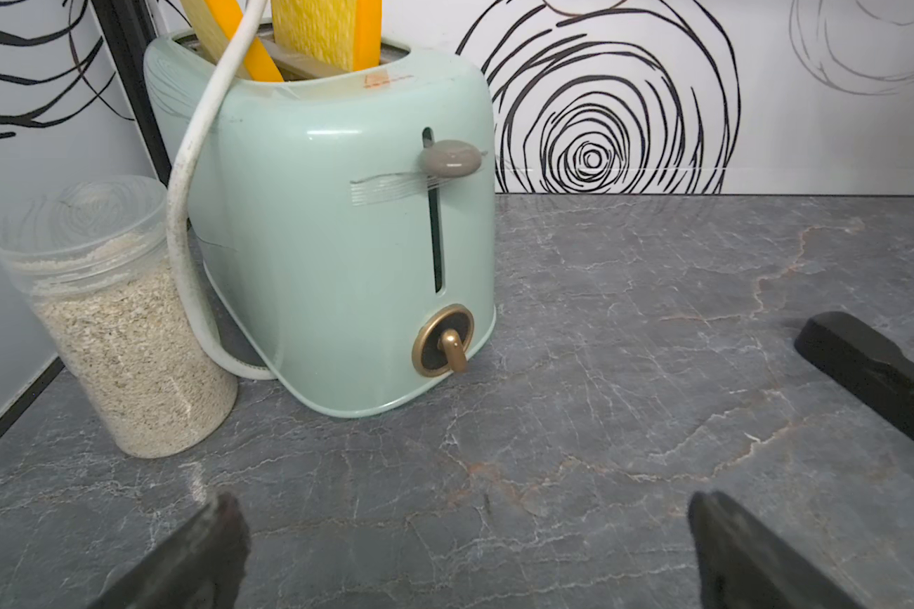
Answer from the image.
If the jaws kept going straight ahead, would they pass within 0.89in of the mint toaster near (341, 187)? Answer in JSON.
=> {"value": false}
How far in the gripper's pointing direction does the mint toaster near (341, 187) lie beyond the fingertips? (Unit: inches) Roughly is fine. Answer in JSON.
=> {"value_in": 5}
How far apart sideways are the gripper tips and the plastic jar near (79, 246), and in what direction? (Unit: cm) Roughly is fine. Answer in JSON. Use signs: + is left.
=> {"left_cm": 15}
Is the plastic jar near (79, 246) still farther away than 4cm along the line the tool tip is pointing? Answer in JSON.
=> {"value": true}
